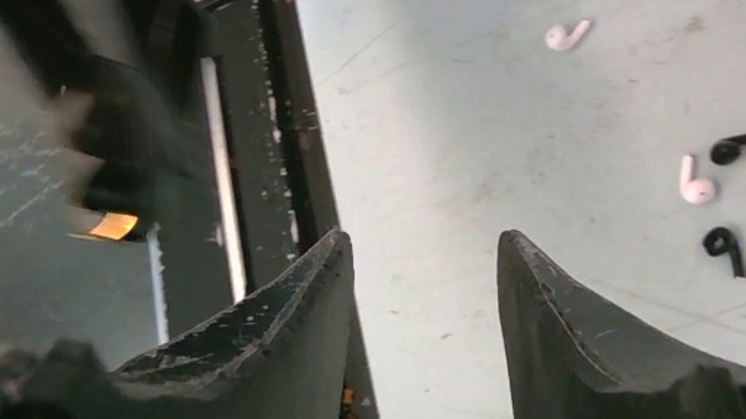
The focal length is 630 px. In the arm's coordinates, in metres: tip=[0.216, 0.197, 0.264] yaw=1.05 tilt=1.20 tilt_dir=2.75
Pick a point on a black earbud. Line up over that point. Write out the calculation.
Black earbud: at (727, 149)
Going straight down, the gripper lands at: (562, 314)
Offset right in the picture ~ 0.103 m
Offset up in the picture ~ 0.089 m
Picture right, in the arm's axes = (cos(yaw), sin(yaw)) = (cos(1.05), sin(1.05)) = (0.498, 0.867)
Picture up, in the arm's axes = (-sin(yaw), cos(yaw)) = (-0.867, 0.498)
Move = offset right * picture right + offset up * picture up = 0.103 * (0.498, 0.867) + 0.089 * (-0.867, 0.498) = (-0.026, 0.134) m
New position = tip + move = (0.216, 0.197) + (-0.026, 0.134) = (0.190, 0.331) m
Length of the move = sqrt((-0.026)**2 + 0.134**2) = 0.136 m
Lined up before the move (within 0.02 m)? 0.136 >= 0.02, so no
